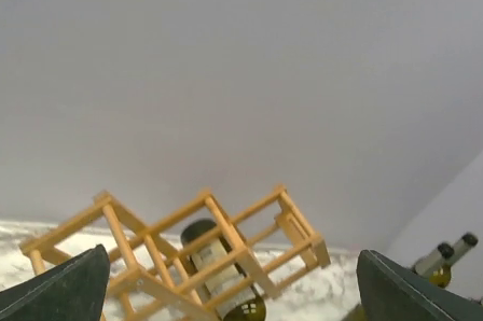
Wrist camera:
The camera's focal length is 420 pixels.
would 9 cm of forward travel leave the gripper short of the wine rack seen at (151, 281)
Yes or no?
Answer:
Yes.
Where's the wine rack seen at (151, 281) relative to the claw, left or right?
Answer:
Left.
